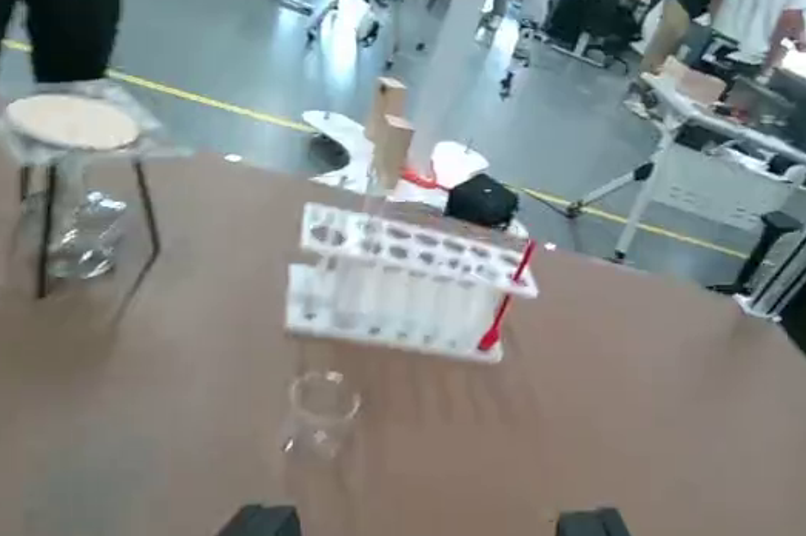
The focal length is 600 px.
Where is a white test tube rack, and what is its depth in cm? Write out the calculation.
Location: (410, 287)
Edges: (292, 266), (497, 307)
Size in pixels = sqrt((497 - 292)^2 + (307 - 266)^2) = 209 px
Physical size ≈ 21.5 cm
Distance from the camera = focal length * physical size / size in pixels = 600 * 21.5 / 209 = 61.7 cm
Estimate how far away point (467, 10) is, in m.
2.05
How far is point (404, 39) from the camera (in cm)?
440.0
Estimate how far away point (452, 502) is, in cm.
46.9
